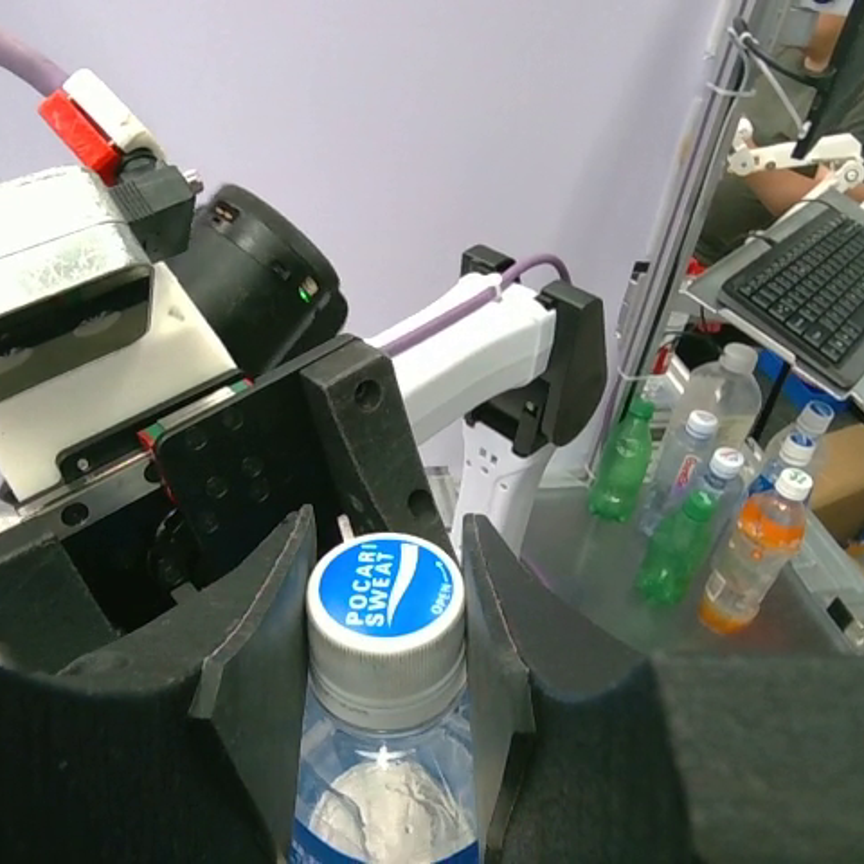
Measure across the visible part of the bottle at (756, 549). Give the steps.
Actual span ≈ 6.0 cm
Edges: (731, 535), (784, 565)
Span in the image = √((784 - 731)² + (565 - 535)²) = 61 px
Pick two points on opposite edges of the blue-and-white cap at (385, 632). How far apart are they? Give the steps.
Actual span ≈ 3.6 cm
Edges: (383, 533), (388, 729)
Span in the image = √((388 - 383)² + (729 - 533)²) = 196 px
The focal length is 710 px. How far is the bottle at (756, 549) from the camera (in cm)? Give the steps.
Depth = focal length · actual span / span in the image = 710 · 6.0 / 61 = 69.8 cm
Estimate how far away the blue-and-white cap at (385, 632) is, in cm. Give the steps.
Depth = focal length · actual span / span in the image = 710 · 3.6 / 196 = 13.0 cm
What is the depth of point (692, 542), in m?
0.781
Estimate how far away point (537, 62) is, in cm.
65.1
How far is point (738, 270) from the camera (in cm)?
70.0
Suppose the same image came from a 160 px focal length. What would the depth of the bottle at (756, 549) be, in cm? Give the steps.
Depth = focal length · actual span / span in the image = 160 · 6.0 / 61 = 15.7 cm
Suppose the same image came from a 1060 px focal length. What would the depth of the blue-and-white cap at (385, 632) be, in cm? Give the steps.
Depth = focal length · actual span / span in the image = 1060 · 3.6 / 196 = 19.5 cm
